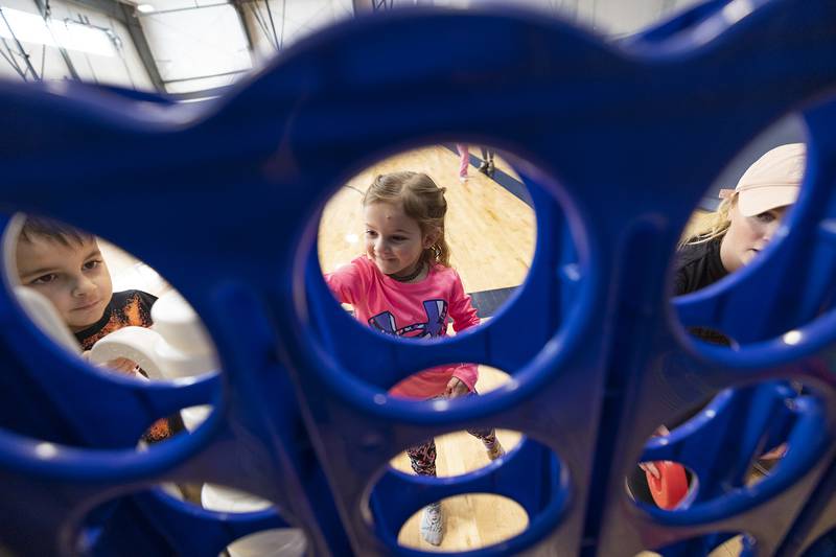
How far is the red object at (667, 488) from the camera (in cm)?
67.8
